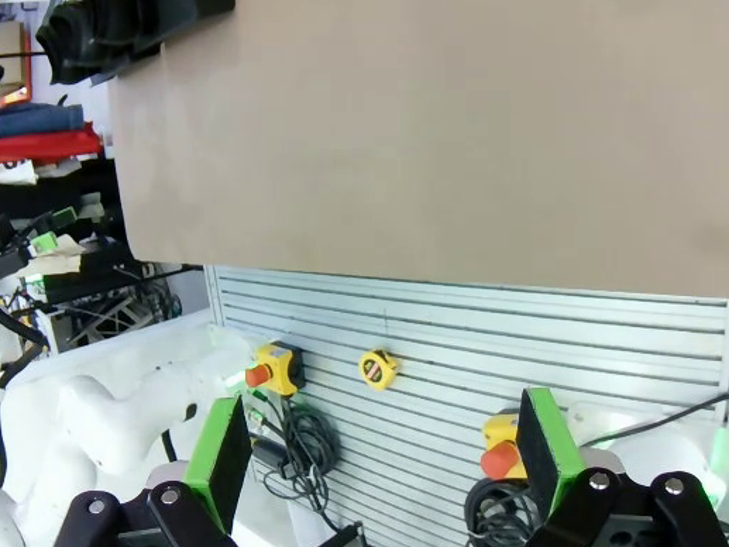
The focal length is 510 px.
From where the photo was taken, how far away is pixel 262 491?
1176 millimetres

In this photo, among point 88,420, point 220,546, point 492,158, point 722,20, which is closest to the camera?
point 220,546

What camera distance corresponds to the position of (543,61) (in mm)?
384

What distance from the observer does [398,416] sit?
808 millimetres

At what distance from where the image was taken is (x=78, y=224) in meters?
1.685

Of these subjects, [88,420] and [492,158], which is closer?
[492,158]

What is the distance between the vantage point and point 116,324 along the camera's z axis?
132.75 inches

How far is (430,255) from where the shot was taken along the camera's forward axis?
0.514m

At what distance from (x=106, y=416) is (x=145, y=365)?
1294 mm

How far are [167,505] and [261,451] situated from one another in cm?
104.9

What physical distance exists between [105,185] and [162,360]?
77.0cm

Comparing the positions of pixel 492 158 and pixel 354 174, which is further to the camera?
pixel 354 174

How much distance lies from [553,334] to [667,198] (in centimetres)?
27.7

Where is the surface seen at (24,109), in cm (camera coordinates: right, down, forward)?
(-122.7, -57.8, 149.0)

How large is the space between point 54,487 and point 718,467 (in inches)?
40.43

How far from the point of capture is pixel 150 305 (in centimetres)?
339.9

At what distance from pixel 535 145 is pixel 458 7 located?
0.486 feet

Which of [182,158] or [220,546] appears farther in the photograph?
[182,158]

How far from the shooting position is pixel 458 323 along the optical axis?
2.238 feet

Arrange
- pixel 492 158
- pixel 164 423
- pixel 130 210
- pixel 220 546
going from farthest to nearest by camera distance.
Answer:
pixel 130 210 → pixel 164 423 → pixel 492 158 → pixel 220 546

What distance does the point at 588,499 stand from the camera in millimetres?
94

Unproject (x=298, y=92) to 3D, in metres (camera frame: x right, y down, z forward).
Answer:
(-0.080, -0.217, 0.585)

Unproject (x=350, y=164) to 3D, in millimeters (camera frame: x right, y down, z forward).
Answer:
(-16, -120, 556)
